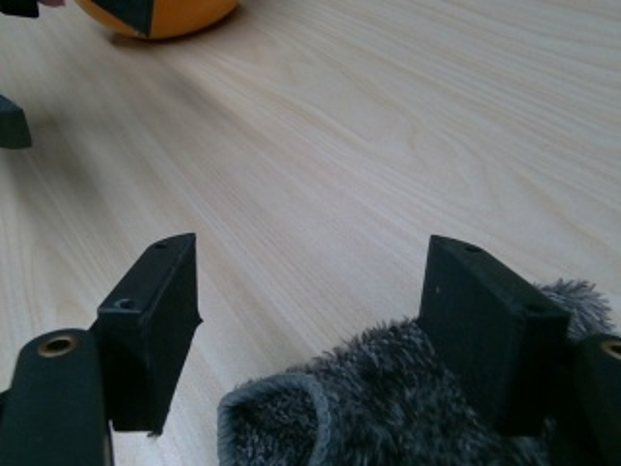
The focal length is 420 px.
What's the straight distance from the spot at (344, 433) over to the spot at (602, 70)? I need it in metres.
Roughly 0.23 metres in a straight line.

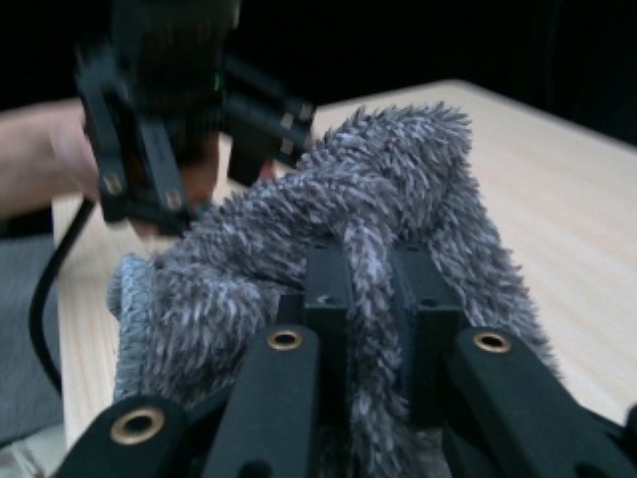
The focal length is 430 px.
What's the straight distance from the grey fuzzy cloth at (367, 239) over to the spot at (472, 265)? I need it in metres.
Roughly 0.03 metres in a straight line.

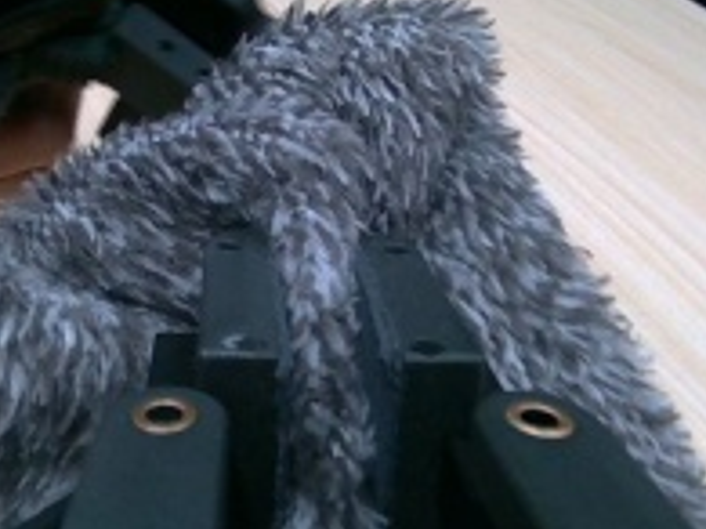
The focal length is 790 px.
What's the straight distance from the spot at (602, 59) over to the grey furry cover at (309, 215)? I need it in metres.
Roughly 0.44 metres in a straight line.

